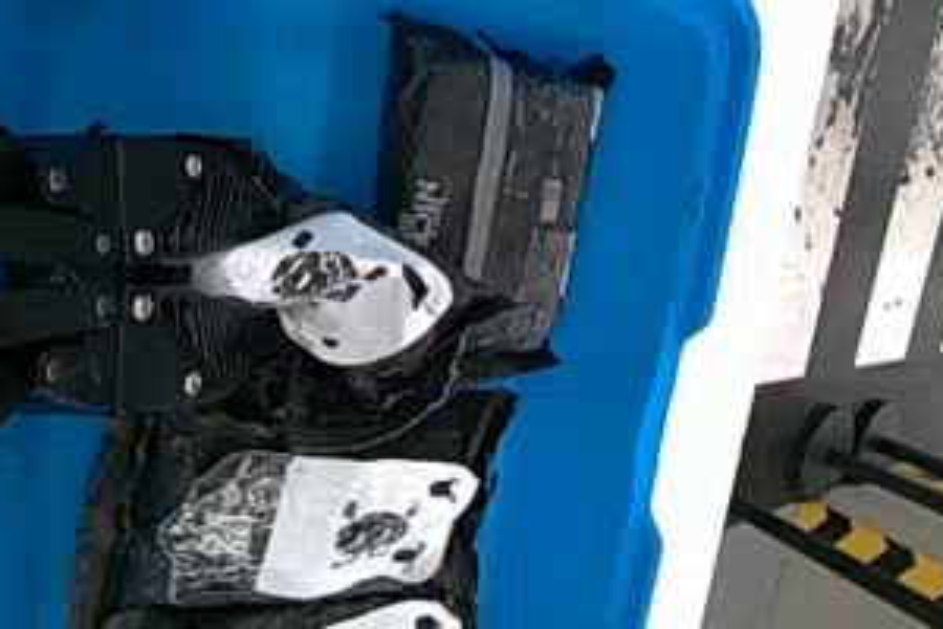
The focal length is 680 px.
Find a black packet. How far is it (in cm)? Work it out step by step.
Position in the image: (491, 121)
Opposite edges: (381, 174), (581, 215)
Size in pixels = sqrt((581 - 381)^2 + (215 - 174)^2) = 204 px
Physical size: about 7.1 cm
Depth = focal length * physical size / size in pixels = 680 * 7.1 / 204 = 23.7 cm
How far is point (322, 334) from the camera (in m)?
0.19
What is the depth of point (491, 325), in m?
0.24
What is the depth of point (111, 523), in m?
0.20
